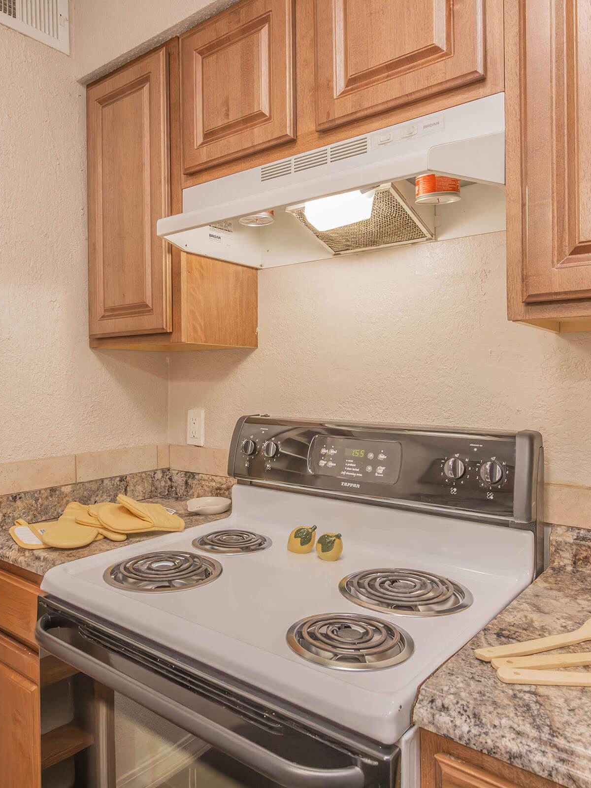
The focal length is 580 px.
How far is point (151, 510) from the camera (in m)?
1.57
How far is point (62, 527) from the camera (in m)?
1.47
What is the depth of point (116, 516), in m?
1.54
